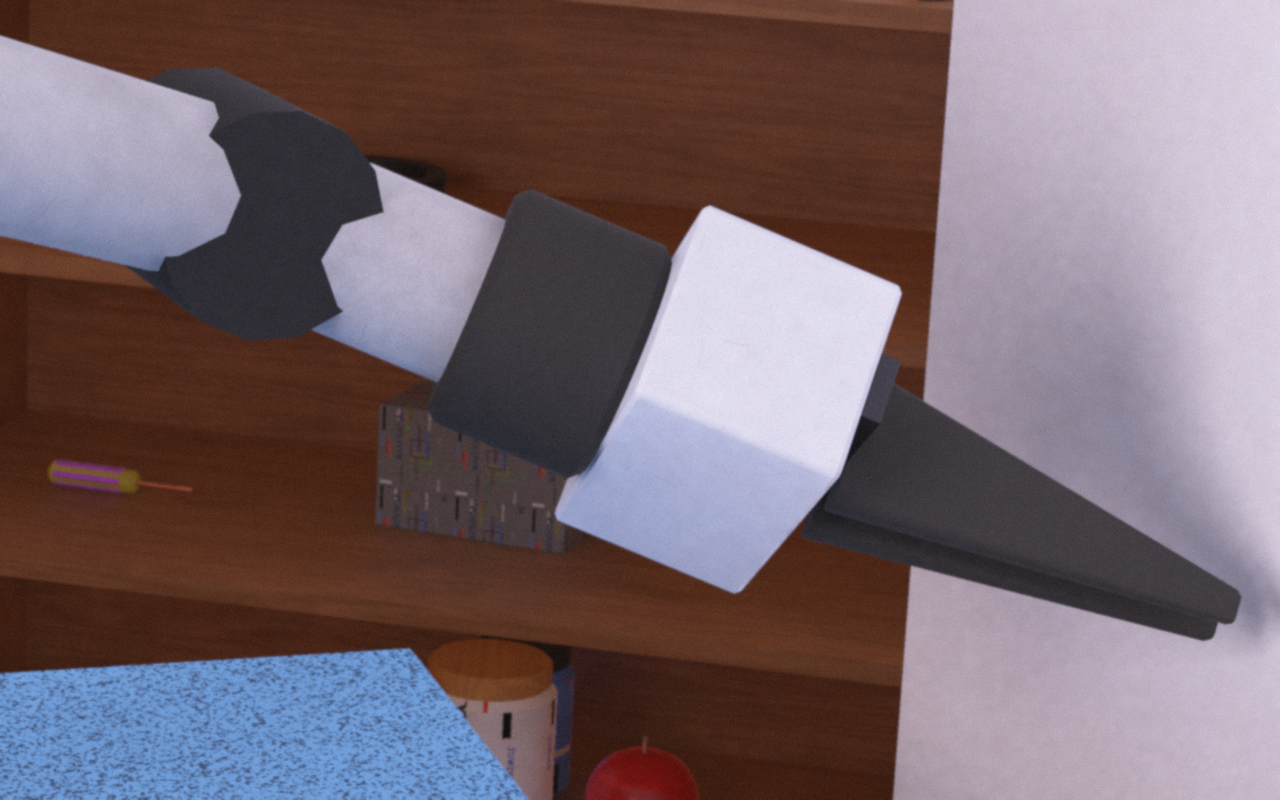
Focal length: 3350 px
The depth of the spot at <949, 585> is 115.9 cm.
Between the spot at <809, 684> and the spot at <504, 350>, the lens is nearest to the spot at <504, 350>.
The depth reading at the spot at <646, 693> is 226.9 cm.
